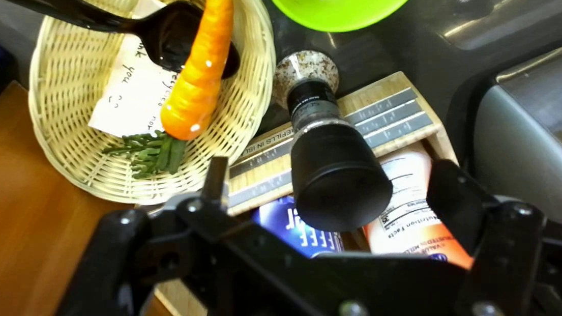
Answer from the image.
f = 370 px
[request] is the black cap thinner than 3 in across
(yes/no)
[reply] Yes.
[request] What's the depth of the black cap in this frame? Roughly is fine.
[reply] The distance from the camera to the black cap is 8 in.
[request] How far are the orange carrot seen at (198, 77) and the wicker basket seen at (62, 138) from each other? Roughly is fine.
[reply] The distance separating the orange carrot and the wicker basket is roughly 5 in.
[request] Which is the more faraway one, the handwritten note or the orange carrot?
[reply] Depth comparison of the handwritten note and the orange carrot: the farther is the handwritten note.
[request] What distance separates the wicker basket from the camera? Roughly is fine.
[reply] Along the camera's viewing axis, the wicker basket is 12 in out.
